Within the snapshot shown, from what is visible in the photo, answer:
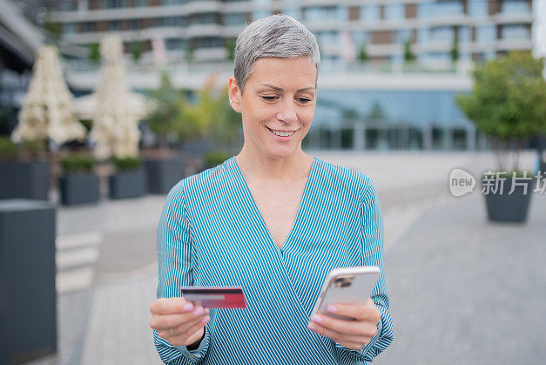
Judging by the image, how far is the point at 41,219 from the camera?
14.6ft

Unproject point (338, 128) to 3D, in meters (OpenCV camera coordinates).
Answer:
(5.31, -4.38, 46.83)

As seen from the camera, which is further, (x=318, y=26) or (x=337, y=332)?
(x=318, y=26)

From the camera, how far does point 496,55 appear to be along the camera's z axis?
2237 inches

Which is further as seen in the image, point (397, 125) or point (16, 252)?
point (397, 125)

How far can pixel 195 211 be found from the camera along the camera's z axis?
1.61 meters

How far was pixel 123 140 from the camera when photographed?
54.9ft

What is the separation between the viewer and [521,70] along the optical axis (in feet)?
41.5

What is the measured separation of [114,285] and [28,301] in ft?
8.04

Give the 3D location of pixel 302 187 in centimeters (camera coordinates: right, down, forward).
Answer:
(9, 2, 167)

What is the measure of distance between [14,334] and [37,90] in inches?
492

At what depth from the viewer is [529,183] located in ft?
36.4

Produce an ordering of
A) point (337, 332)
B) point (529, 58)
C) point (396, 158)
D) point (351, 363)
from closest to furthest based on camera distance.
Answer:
1. point (337, 332)
2. point (351, 363)
3. point (529, 58)
4. point (396, 158)

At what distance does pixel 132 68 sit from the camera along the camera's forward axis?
45616 millimetres

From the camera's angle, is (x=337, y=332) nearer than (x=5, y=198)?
Yes

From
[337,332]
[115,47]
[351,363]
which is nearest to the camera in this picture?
[337,332]

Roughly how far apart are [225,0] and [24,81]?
120 ft

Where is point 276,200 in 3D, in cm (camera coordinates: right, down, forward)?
(1, 5, 164)

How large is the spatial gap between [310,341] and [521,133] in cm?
1220

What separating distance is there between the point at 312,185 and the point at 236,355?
0.52 metres

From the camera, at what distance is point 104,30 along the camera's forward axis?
66.9 metres

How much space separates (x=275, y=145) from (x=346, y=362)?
651 millimetres

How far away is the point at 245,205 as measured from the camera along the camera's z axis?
1.61 meters
